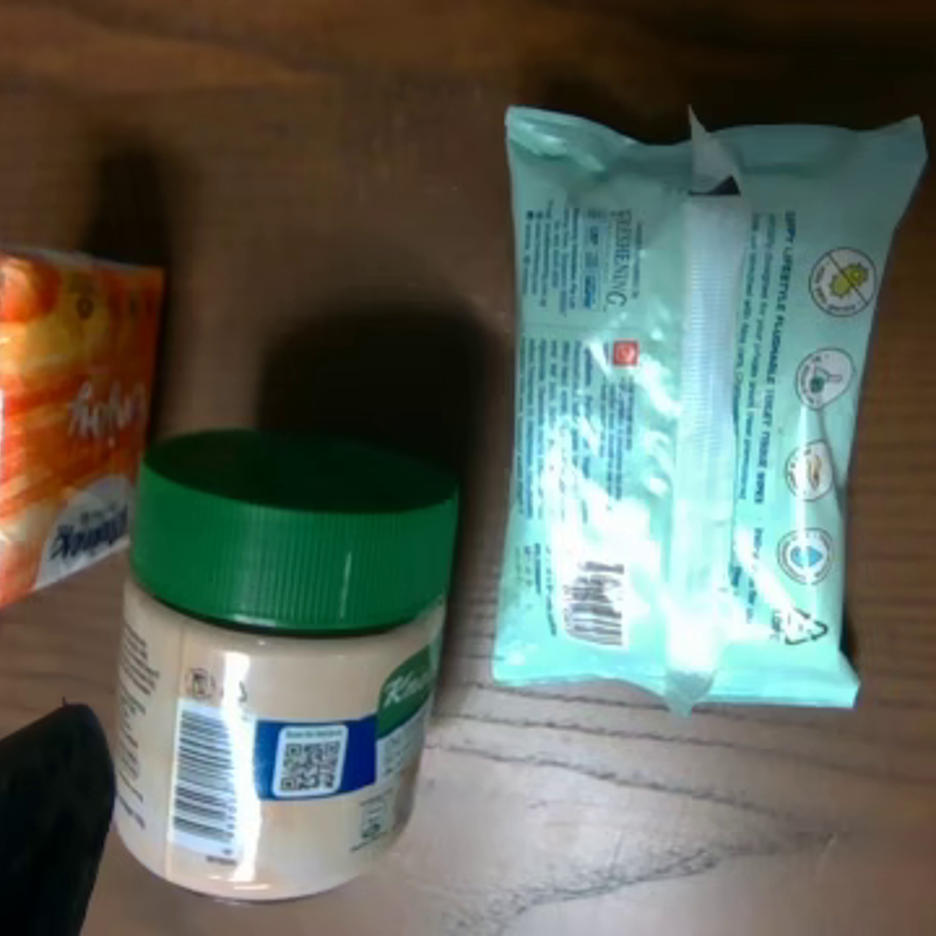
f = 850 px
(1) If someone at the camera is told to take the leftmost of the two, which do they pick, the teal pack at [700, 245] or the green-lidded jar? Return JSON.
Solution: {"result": "the green-lidded jar"}
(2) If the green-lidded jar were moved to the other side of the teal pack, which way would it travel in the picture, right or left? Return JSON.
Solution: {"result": "right"}
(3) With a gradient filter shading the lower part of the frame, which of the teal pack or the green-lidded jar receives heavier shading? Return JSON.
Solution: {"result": "the green-lidded jar"}
